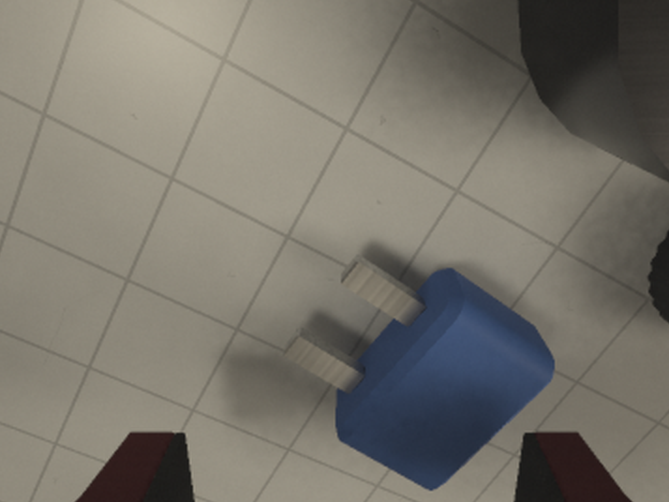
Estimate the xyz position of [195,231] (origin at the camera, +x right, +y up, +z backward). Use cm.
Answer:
(-3.1, 0.4, -12.3)

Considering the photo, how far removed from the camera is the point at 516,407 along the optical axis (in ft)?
0.368

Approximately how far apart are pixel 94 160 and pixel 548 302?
108 millimetres

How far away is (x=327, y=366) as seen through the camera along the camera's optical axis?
0.394 feet

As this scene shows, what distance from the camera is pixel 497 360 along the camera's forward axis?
108 mm

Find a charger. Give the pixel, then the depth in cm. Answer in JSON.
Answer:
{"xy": [428, 373], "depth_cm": 10.9}

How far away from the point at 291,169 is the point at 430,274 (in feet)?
0.132

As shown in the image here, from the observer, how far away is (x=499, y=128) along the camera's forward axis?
11.1 cm

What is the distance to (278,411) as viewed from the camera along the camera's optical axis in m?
0.142

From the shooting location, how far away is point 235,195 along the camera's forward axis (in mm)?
119

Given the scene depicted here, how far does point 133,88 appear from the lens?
11.1cm

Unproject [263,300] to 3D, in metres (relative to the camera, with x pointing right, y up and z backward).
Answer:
(-0.017, -0.012, -0.129)

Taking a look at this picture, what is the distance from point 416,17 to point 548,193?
0.047 meters

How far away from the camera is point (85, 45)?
0.355 feet
